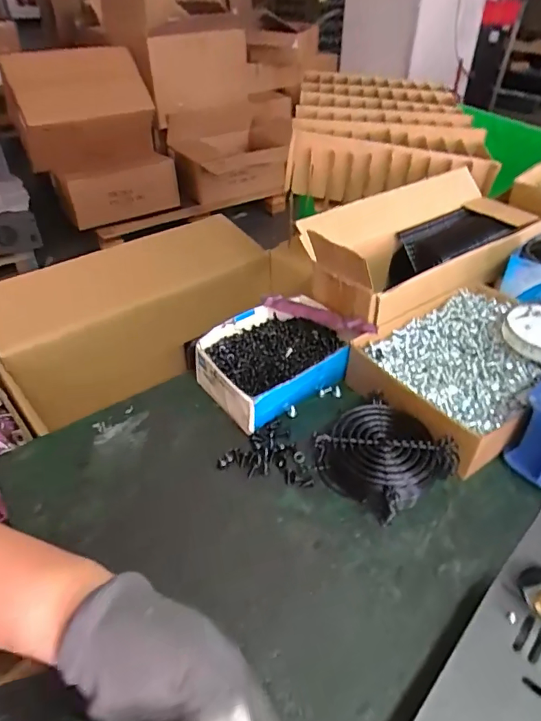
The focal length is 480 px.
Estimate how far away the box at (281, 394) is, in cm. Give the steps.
Edge pixels: (227, 414), (345, 345)
True span ≈ 14.8 cm
Span in the image = √((345 - 227)² + (414 - 345)²) = 137 px
Distance from the camera = focal length × true span / span in the image = 480 × 14.8 / 137 = 51.9 cm
